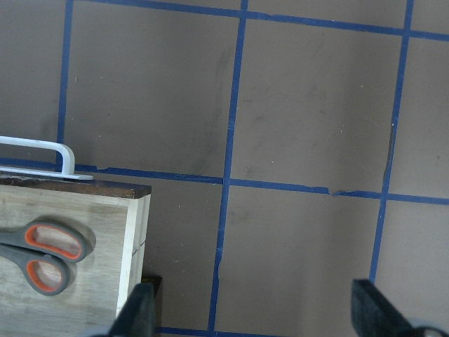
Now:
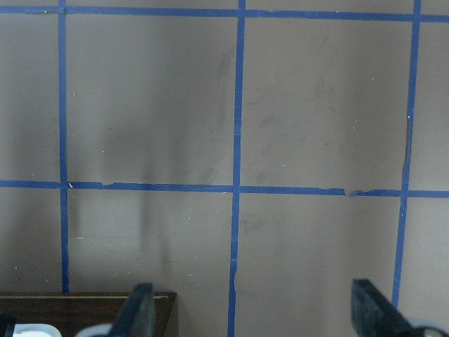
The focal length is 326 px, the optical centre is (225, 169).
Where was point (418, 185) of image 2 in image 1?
[397, 189]
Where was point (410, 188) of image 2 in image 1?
[389, 191]
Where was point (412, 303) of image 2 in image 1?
hidden
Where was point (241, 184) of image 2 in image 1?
[231, 177]
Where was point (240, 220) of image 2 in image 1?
[228, 212]
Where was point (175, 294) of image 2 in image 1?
[160, 279]
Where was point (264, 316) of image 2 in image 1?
[245, 305]
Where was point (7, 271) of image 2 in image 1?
out of view
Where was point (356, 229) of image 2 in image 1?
[337, 227]
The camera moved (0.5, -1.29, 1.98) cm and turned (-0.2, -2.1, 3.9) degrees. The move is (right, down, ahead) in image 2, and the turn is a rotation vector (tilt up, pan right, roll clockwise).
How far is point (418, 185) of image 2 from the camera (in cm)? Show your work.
Match in image 1: (397, 189)
Lens distortion: small
With the camera's turn undone = (397, 189) rotated by (0.2, 2.1, -3.9) degrees = (414, 176)
Parallax in y = 176 - 185 = -9 px, too small to triangulate
Depth ≈ 46.1 cm
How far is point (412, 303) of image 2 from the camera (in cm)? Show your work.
Match in image 1: hidden, so can't triangulate
Depth ≈ 47.9 cm
